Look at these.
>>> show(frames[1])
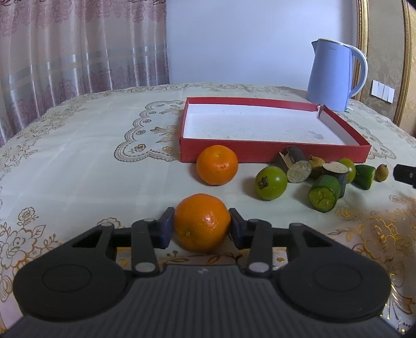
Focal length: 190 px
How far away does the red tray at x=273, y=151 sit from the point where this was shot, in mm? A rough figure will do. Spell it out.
two hundred thirty-three millimetres

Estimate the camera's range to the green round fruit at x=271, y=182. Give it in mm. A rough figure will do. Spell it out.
one hundred seventy-six millimetres

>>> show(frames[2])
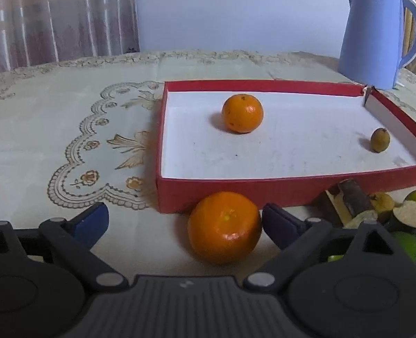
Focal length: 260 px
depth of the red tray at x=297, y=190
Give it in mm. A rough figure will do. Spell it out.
one hundred eighty millimetres

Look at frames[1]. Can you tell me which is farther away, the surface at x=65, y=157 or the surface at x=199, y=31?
the surface at x=199, y=31

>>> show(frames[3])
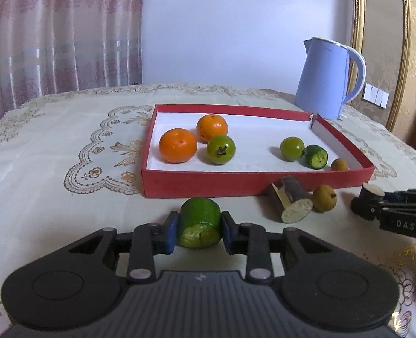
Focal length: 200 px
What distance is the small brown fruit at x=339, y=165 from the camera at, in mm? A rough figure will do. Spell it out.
two hundred forty-five millimetres

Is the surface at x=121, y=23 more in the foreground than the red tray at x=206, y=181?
no

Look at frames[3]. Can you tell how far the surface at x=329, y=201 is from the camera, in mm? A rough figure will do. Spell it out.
one hundred eighty-four millimetres

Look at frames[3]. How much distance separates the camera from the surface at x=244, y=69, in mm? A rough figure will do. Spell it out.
one thousand sixty-two millimetres

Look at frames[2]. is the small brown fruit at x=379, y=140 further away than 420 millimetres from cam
no

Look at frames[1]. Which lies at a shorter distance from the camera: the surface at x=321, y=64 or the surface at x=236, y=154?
the surface at x=236, y=154

